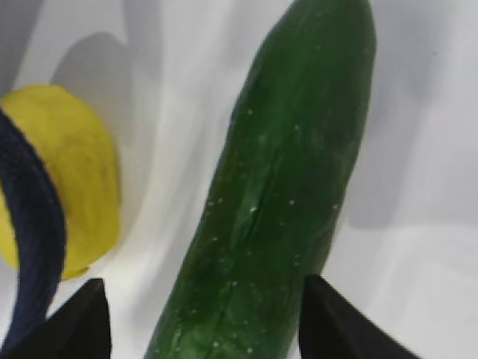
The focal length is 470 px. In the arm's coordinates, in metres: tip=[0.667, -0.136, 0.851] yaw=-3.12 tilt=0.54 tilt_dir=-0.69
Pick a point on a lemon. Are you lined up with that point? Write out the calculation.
Lemon: at (75, 162)
Where the gripper would land: (268, 262)
Error right in the image ~ -0.073 m
Error up in the image ~ 0.039 m
Image right, in the arm's axes = (cos(yaw), sin(yaw)) = (cos(-3.12), sin(-3.12)) = (-1.000, -0.022)
Image up, in the arm's axes = (-sin(yaw), cos(yaw)) = (0.022, -1.000)
Move = error right * image right + error up * image up = -0.073 * (-1.000, -0.022) + 0.039 * (0.022, -1.000) = (0.074, -0.037) m
Goal = tip + move = (0.667, -0.136) + (0.074, -0.037) = (0.741, -0.173) m
Length of the move = sqrt(0.074**2 + (-0.037)**2) = 0.083 m
Lined up (within 0.02 m)? 0.083 >= 0.02, so no
